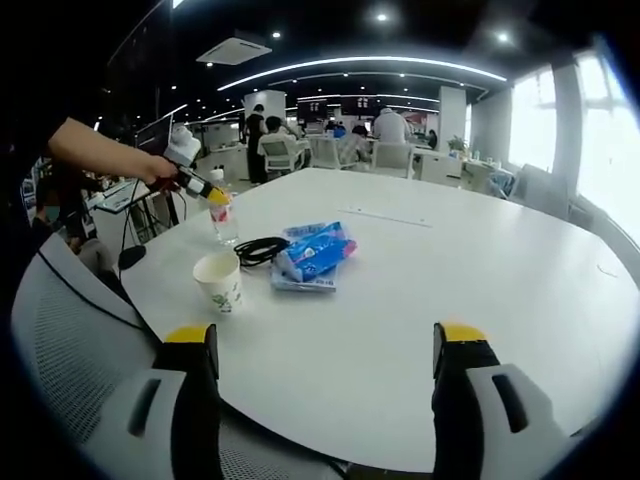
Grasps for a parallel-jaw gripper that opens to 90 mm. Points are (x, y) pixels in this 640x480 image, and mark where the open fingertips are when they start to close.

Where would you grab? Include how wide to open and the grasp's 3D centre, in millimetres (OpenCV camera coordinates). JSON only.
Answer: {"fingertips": [[193, 290], [248, 271]], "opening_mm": 90, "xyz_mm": [-149, 66, 276]}

